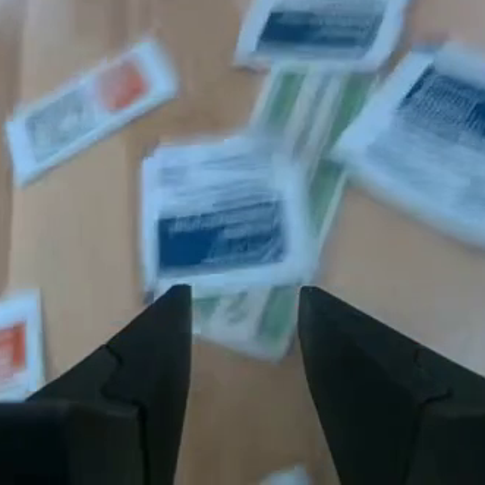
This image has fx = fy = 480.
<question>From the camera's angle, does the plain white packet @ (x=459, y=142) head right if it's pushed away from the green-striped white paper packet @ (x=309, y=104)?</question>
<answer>yes</answer>
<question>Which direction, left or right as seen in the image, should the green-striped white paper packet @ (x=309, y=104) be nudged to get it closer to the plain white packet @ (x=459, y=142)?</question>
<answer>right</answer>
